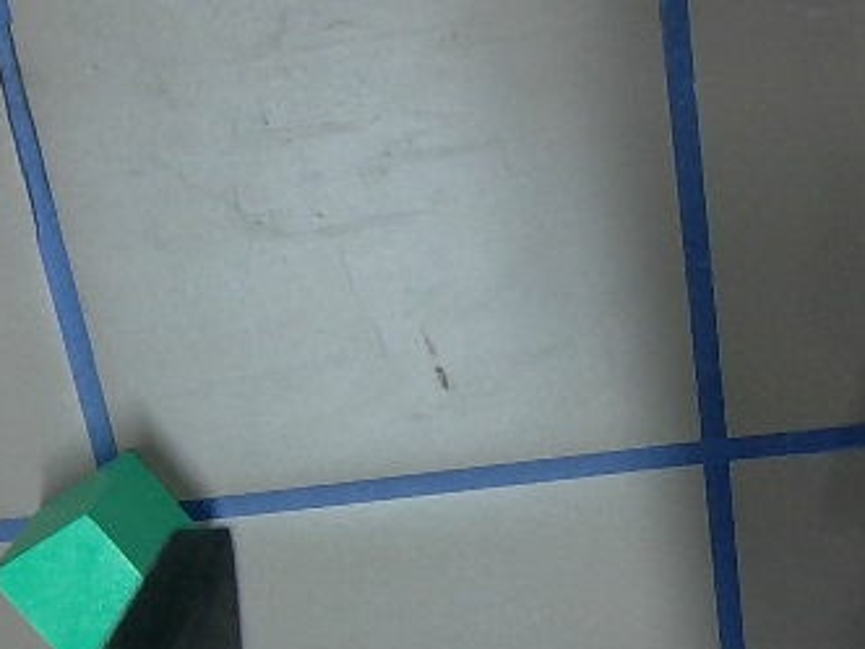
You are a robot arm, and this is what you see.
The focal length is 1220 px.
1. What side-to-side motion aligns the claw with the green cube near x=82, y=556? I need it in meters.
left by 0.172 meters
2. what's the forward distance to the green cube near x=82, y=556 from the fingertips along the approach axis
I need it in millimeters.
253 millimeters
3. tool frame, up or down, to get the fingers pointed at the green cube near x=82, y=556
down
